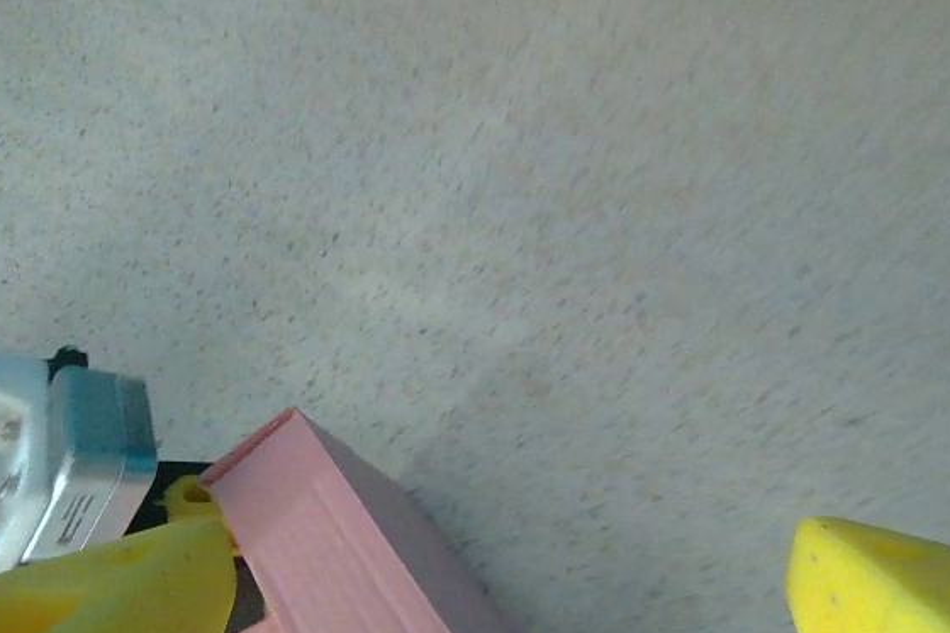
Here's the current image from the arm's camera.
the pink paper box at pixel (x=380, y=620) up/down from approach axis (gripper frame) - Down: 3 inches.
the pink paper box ahead of fingertips along the approach axis - 2 inches.
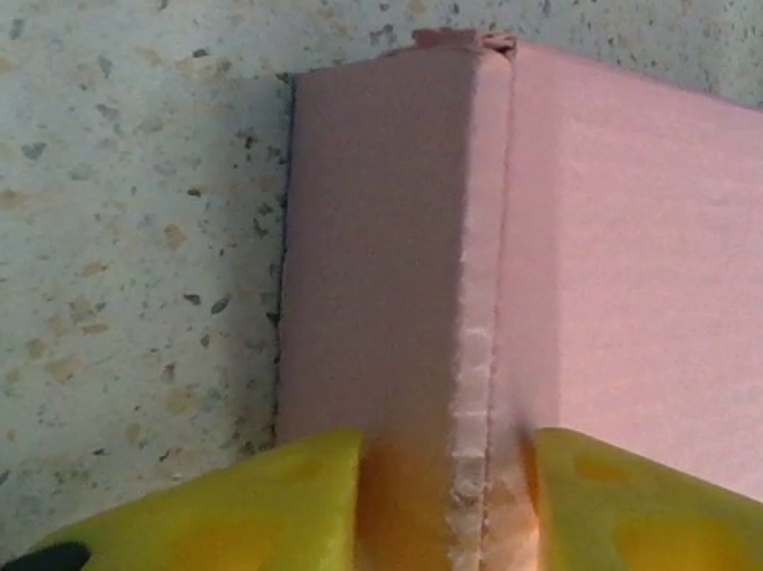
the pink paper box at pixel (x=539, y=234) up/down from approach axis (gripper frame) - Up: 1 inch.
